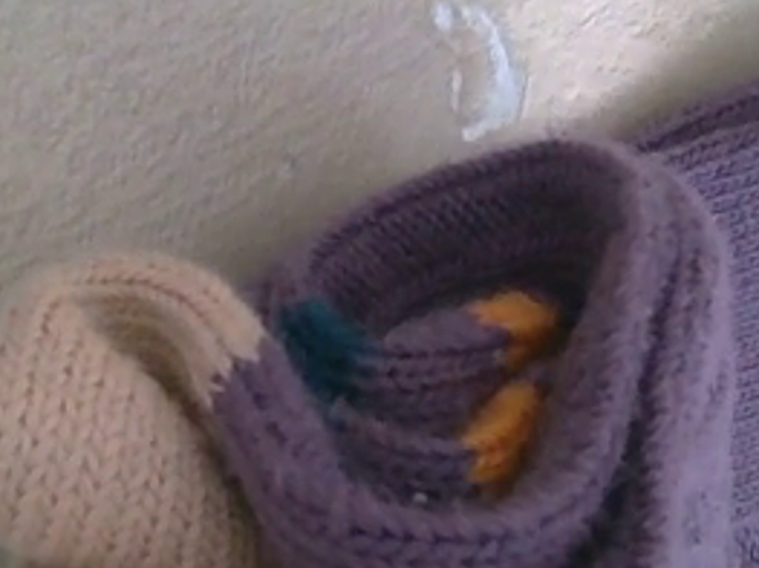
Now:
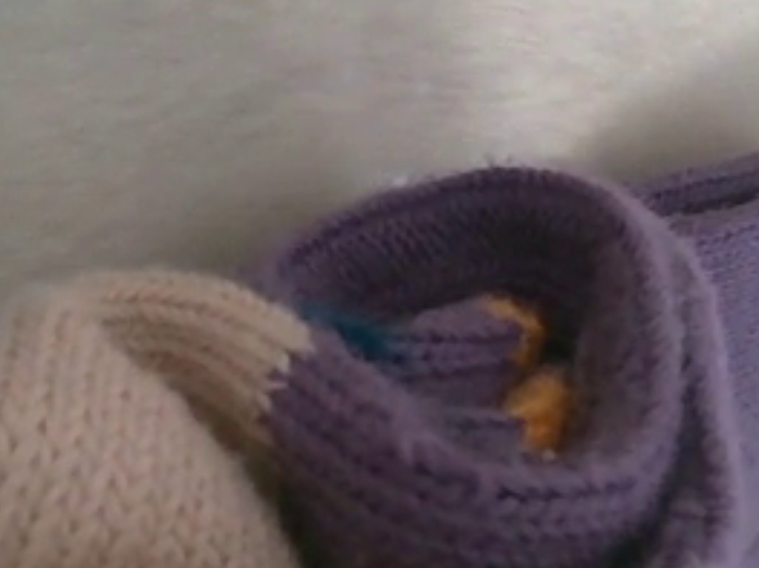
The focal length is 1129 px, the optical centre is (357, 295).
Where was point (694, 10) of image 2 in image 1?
out of view
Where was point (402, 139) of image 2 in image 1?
out of view
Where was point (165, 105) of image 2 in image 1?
out of view
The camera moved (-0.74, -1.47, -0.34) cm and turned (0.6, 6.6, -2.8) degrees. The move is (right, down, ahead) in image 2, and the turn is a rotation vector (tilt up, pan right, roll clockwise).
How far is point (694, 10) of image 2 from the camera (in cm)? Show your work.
In image 1: out of view, so can't triangulate
Depth by eye ≈ 12.9 cm
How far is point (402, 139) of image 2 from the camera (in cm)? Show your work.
In image 1: out of view, so can't triangulate
Depth by eye ≈ 10.9 cm
